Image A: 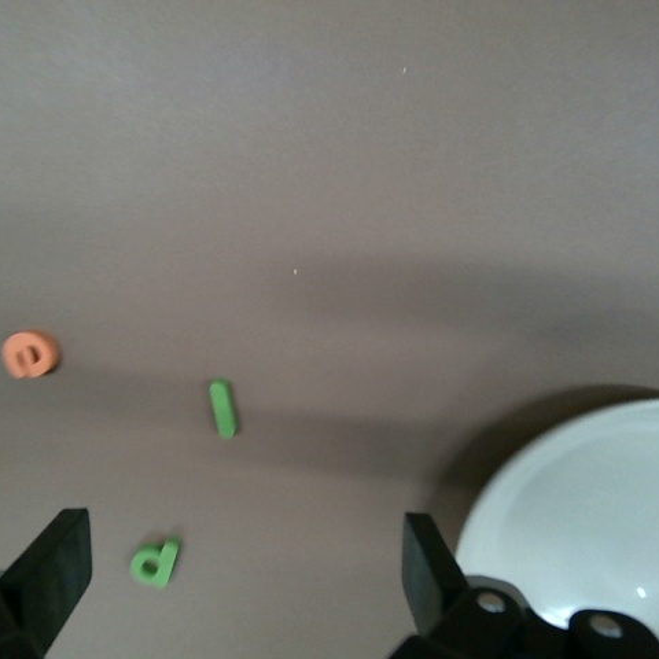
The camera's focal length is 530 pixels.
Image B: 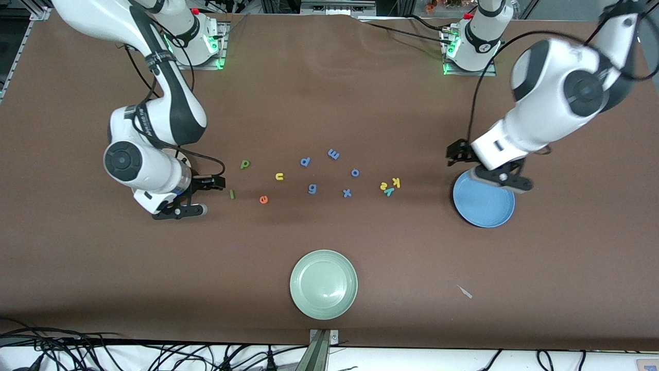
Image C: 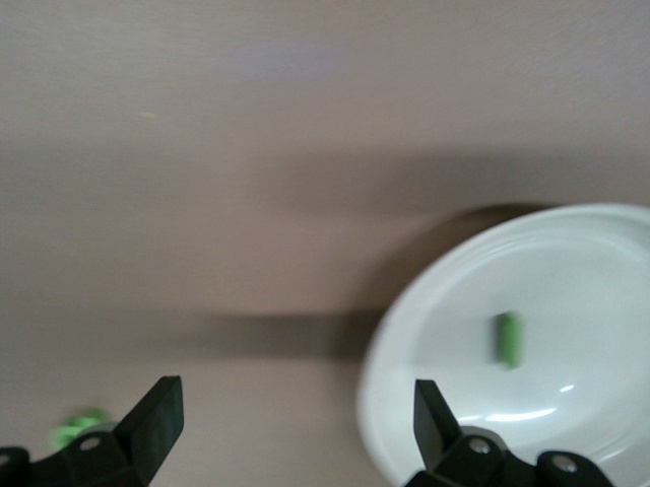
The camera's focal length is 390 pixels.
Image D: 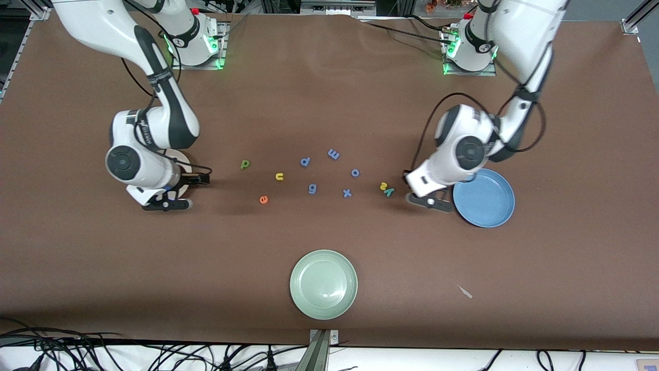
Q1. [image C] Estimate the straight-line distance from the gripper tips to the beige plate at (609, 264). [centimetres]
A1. 16.7 cm

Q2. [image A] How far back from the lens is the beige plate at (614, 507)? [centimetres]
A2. 28.5 cm

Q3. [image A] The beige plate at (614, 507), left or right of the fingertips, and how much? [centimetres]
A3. Right 19.0 cm

